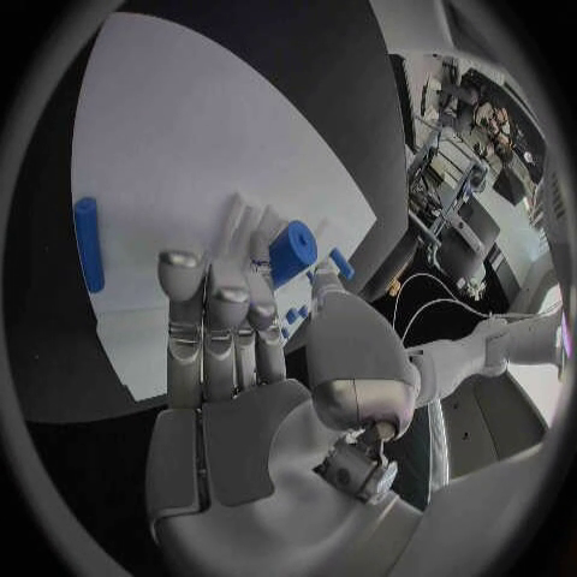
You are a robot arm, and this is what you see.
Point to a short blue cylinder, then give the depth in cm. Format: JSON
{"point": [292, 253], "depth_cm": 12.5}

